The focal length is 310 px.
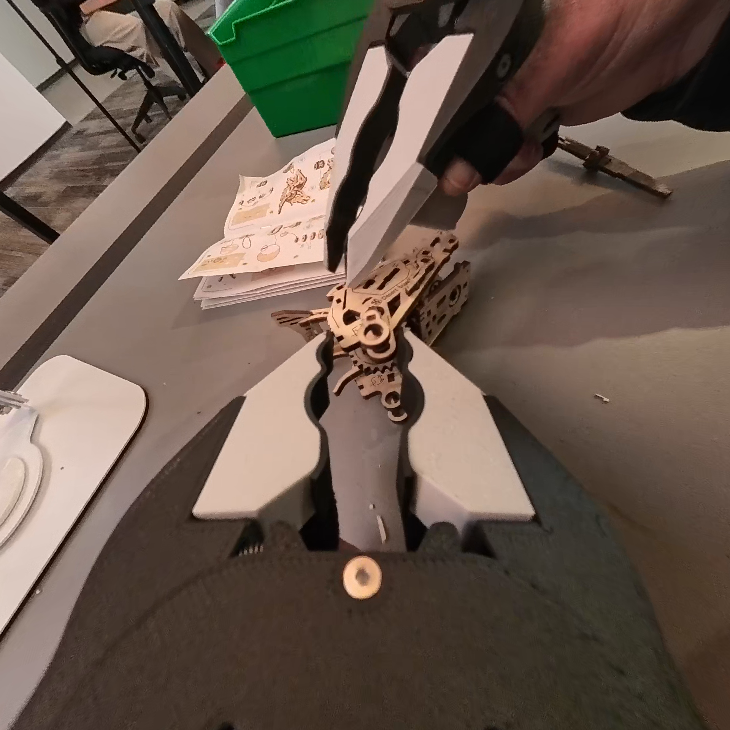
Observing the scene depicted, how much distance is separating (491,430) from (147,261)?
1.291ft

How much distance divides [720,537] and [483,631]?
0.14m

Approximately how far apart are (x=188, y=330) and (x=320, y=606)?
270 mm

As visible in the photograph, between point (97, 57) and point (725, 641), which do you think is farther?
point (97, 57)

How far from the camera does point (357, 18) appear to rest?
0.27 meters

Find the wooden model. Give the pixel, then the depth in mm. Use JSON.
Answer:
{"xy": [371, 316], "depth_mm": 143}

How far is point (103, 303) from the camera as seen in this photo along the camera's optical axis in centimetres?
32.1

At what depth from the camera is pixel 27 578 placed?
19.2 cm

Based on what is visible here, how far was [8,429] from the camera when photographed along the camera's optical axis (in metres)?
0.26

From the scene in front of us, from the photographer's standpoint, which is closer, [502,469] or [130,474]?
[502,469]

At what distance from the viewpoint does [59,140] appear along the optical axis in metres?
3.30

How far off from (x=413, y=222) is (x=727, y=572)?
0.19 meters

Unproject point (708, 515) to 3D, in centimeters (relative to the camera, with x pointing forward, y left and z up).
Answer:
(12.2, -13.7, -6.0)

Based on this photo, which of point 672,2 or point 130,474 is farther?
point 130,474

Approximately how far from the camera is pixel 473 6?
10.6 cm

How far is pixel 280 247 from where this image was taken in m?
0.25

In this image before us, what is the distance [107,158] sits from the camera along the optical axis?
2.63m

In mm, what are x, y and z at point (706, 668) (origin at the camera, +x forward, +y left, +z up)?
(105, -117, -104)
